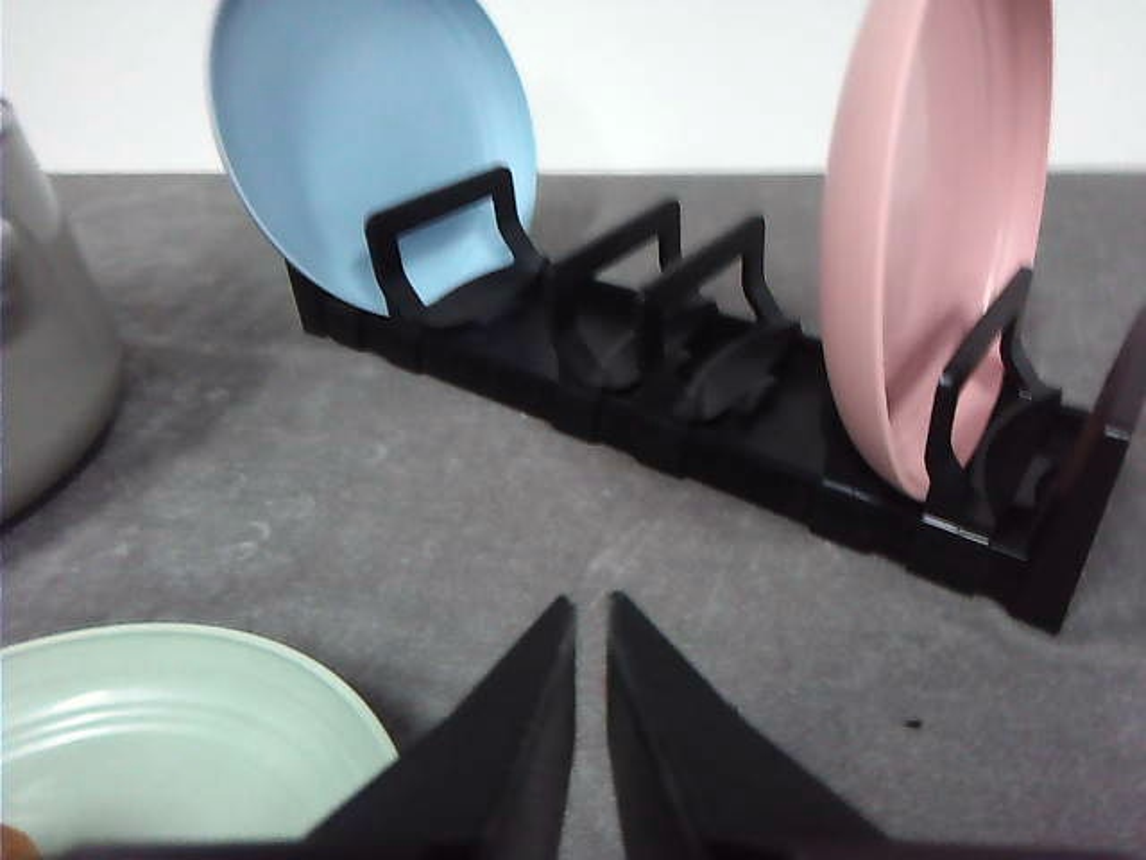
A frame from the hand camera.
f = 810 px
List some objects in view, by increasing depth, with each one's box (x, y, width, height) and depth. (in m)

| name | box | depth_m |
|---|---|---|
| light green plate | [0, 624, 396, 229] | 0.236 |
| gray metal kettle | [0, 102, 122, 418] | 0.315 |
| pink plate | [820, 0, 233, 500] | 0.332 |
| black dish rack | [288, 167, 858, 465] | 0.391 |
| blue plate | [210, 0, 327, 314] | 0.431 |

